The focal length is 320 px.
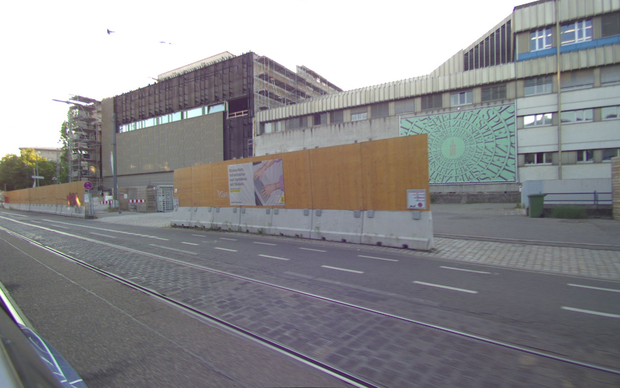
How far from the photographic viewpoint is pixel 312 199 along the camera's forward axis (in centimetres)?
1099

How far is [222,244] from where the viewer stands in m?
10.2

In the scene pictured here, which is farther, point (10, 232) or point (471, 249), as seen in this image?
point (10, 232)

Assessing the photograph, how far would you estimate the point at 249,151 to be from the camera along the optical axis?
136 feet

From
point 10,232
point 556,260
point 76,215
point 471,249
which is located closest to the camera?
point 556,260

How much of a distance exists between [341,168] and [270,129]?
3121cm

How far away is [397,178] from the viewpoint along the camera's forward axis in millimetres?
8941

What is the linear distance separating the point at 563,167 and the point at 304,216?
2407 cm

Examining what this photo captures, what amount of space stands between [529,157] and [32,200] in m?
55.1

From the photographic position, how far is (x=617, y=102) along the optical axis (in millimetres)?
23050

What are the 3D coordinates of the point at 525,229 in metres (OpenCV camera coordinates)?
(7.49, 1.21, 10.98)

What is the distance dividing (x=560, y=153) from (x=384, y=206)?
23.1 metres

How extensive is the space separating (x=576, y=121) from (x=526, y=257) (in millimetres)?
23925

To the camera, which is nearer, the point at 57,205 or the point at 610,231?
the point at 610,231

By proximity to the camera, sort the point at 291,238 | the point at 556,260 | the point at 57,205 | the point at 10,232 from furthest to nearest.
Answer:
the point at 57,205 → the point at 10,232 → the point at 291,238 → the point at 556,260

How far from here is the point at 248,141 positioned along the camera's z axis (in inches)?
1591

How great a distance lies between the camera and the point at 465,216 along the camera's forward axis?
15777 millimetres

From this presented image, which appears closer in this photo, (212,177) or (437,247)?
(437,247)

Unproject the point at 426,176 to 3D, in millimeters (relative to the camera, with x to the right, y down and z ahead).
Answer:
(3170, -415, 8414)

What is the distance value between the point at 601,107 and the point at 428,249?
25302 mm

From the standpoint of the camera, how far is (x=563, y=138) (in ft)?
81.0

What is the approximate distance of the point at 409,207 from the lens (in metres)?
8.72

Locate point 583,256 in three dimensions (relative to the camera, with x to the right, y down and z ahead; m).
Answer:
(6.30, 1.40, 7.29)
